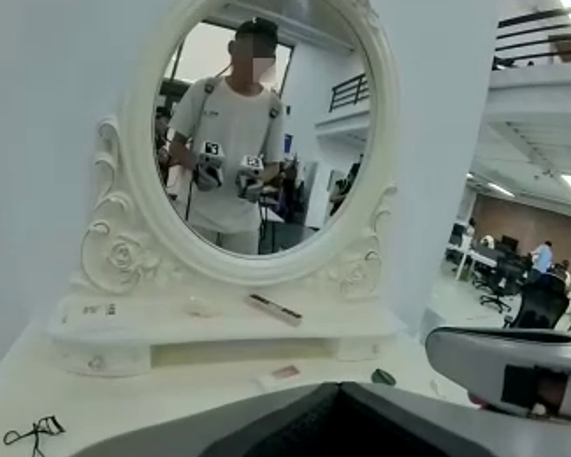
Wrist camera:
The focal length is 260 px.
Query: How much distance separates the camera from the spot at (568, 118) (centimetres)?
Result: 157.0 centimeters
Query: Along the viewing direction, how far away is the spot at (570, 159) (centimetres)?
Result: 259.5 centimeters
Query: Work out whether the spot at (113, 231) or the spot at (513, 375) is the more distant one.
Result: The spot at (113, 231)
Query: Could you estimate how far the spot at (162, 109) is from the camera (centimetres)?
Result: 46.0 centimeters
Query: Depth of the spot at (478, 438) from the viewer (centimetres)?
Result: 4.7 centimeters
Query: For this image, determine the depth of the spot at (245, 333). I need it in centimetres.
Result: 46.7 centimeters
